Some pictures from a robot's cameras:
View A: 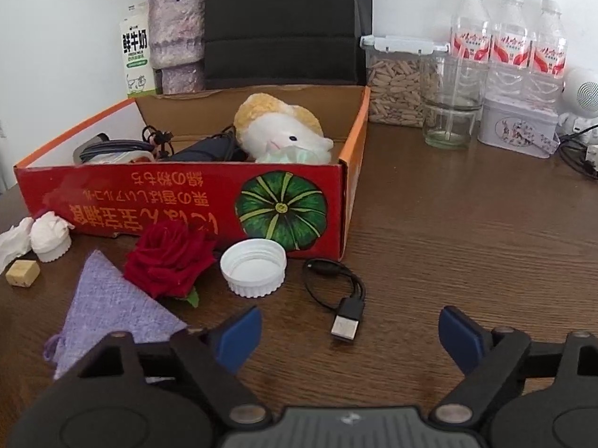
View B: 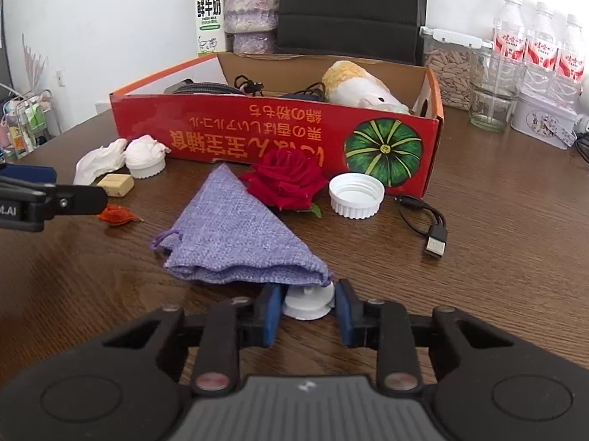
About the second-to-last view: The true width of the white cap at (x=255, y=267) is 4.0 cm.
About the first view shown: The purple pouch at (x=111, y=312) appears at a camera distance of 15.6 cm.
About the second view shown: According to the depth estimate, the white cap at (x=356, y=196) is 23.2 cm from the camera.
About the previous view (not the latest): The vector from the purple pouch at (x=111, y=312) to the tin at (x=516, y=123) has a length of 46.8 cm.
